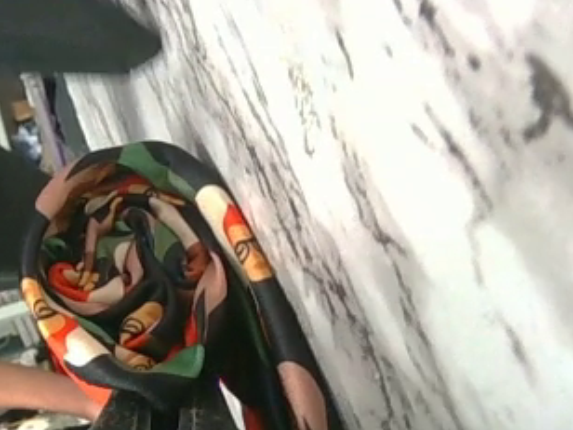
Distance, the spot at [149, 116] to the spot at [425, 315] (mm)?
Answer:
About 131 mm
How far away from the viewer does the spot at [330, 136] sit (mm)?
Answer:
About 86 mm
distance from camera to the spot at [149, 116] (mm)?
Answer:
About 192 mm
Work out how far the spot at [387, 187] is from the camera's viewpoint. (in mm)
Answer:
About 76 mm
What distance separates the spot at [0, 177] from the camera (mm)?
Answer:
About 224 mm
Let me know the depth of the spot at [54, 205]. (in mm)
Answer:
About 140 mm
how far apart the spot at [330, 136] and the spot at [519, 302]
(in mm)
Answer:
About 34 mm
